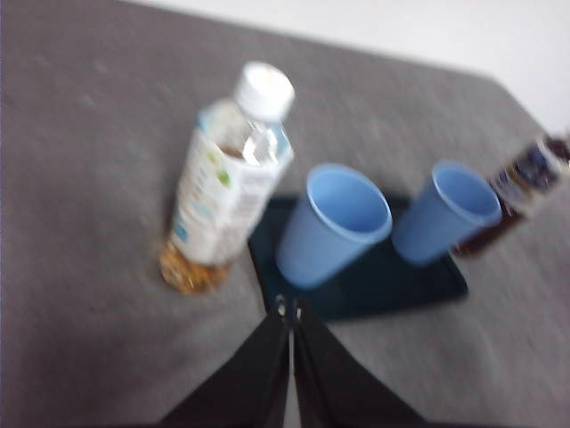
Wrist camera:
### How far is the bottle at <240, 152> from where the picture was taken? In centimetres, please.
25.2 centimeters.

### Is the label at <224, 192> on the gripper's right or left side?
Left.

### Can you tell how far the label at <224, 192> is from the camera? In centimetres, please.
26.3 centimeters.

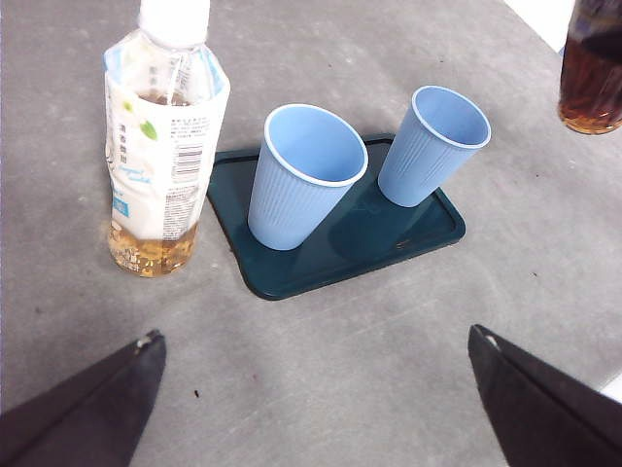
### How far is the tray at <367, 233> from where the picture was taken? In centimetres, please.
45.1 centimeters.

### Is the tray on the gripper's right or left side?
Right.

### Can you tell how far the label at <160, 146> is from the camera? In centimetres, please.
23.5 centimeters.

